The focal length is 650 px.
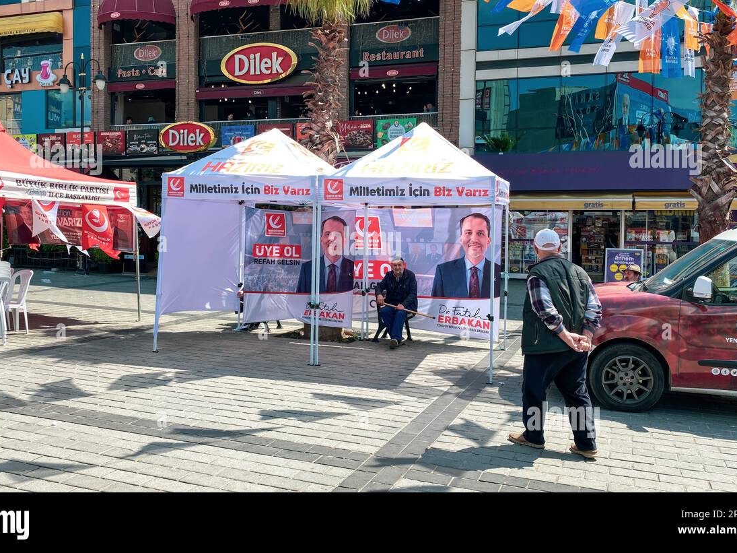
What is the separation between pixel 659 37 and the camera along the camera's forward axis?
12.7m

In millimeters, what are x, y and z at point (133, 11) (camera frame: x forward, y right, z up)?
(26041, -9363, 10540)

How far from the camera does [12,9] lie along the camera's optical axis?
97.3 feet

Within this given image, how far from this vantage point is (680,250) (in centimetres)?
2010

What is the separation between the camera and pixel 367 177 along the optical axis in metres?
8.68

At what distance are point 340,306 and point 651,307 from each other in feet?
16.9

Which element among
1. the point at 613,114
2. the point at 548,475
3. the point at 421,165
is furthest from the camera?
the point at 613,114

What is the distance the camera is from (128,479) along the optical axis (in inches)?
183

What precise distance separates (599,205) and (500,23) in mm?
7506

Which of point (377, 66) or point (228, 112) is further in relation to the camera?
point (228, 112)

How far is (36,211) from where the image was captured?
43.1 ft

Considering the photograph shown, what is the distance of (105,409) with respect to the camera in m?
6.55

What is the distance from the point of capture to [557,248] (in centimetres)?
539

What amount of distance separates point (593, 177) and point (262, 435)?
18.5 metres

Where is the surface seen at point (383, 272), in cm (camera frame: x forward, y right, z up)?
(1102, 26, 7)

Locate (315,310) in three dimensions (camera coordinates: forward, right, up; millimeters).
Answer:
(8910, -724, -468)

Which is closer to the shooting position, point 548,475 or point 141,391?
point 548,475

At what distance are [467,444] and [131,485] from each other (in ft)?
9.11

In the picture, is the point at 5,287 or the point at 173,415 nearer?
the point at 173,415

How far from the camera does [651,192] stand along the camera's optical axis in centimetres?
2116

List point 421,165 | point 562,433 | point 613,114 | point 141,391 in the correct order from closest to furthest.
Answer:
1. point 562,433
2. point 141,391
3. point 421,165
4. point 613,114

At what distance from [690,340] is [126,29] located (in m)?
29.0

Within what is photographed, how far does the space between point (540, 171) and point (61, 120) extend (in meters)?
20.9
